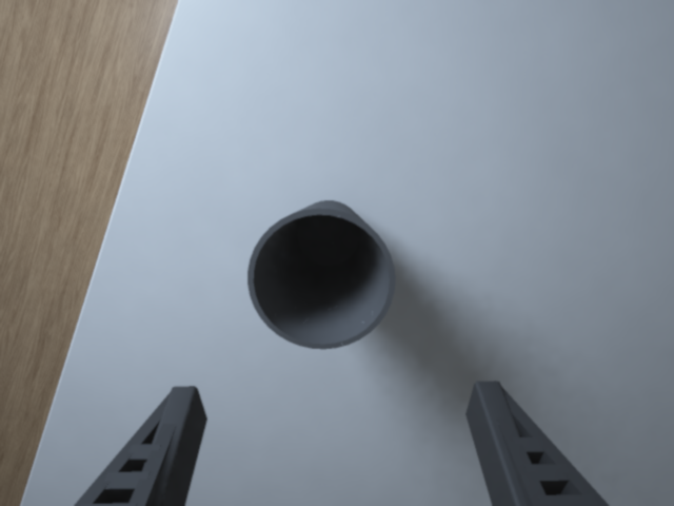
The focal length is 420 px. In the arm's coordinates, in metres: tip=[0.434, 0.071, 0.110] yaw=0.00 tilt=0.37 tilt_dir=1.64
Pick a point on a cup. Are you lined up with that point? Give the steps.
Cup: at (321, 276)
Where the gripper would land: (341, 234)
Gap right in the image ≈ -0.014 m
Gap up in the image ≈ -0.026 m
Image right, in the arm's axes = (cos(yaw), sin(yaw)) = (cos(0.00), sin(0.00)) = (1.000, 0.000)
Image up, in the arm's axes = (-sin(yaw), cos(yaw)) = (0.000, 1.000)
Move = gap right × image right + gap up × image up = -0.014 × (1.000, 0.000) + (-0.026) × (0.000, 1.000) = (-0.014, -0.026) m
Target = tip + move = (0.434, 0.071) + (-0.014, -0.026) = (0.420, 0.045) m
Distance to move = √((-0.014)² + (-0.026)²) = 0.030 m
Lined up (within 0.02 m)? 0.030 ≥ 0.02, so no
